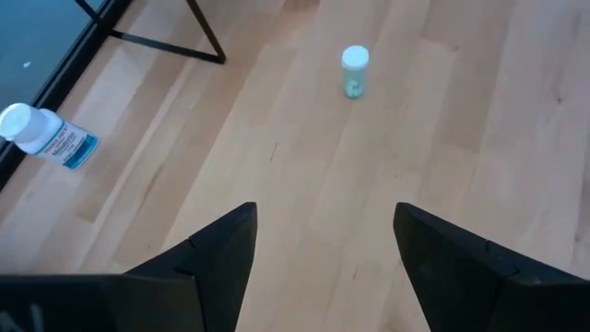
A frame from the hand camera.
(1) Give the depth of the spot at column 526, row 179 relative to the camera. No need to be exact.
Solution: In this image, the depth of the spot at column 526, row 179 is roughly 0.29 metres.
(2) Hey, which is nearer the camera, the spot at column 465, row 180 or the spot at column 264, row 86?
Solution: Of the spot at column 465, row 180 and the spot at column 264, row 86, the lower depth value goes to the spot at column 465, row 180.
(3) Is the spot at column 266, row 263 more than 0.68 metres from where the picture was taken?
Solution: No
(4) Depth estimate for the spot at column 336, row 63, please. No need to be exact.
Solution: The spot at column 336, row 63 sits 0.37 metres from the camera.
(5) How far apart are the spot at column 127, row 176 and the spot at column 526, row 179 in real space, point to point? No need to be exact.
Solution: The distance of the spot at column 127, row 176 from the spot at column 526, row 179 is about 0.44 metres.
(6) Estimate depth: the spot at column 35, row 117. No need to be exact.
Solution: The spot at column 35, row 117 lies at roughly 0.31 metres from the camera.
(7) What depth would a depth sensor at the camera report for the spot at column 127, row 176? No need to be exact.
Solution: The depth of the spot at column 127, row 176 is 0.36 metres.
